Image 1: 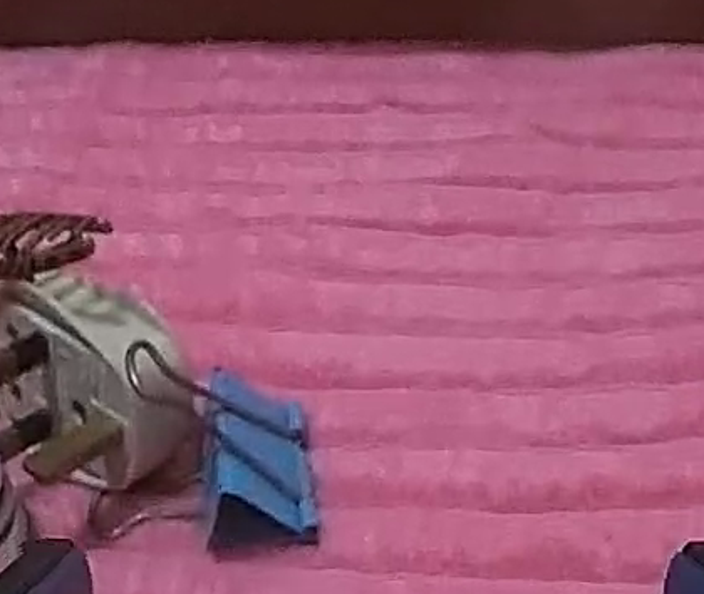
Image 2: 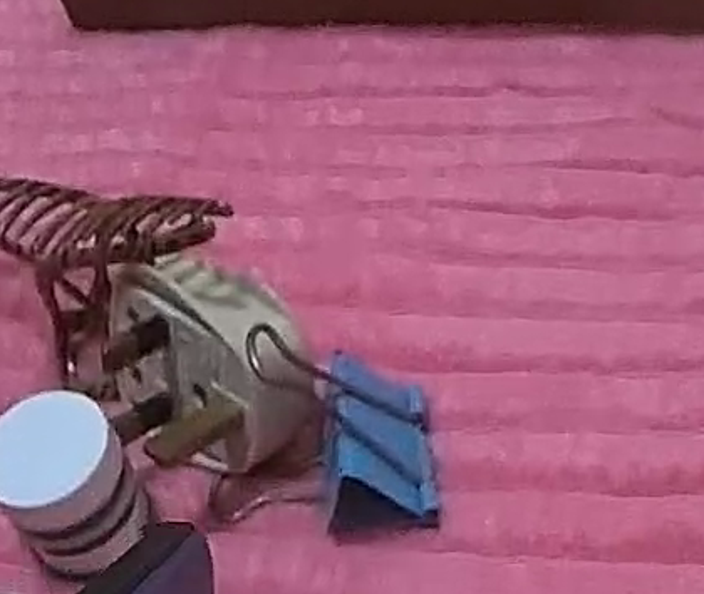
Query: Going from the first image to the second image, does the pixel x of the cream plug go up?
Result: yes
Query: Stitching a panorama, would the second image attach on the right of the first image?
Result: no
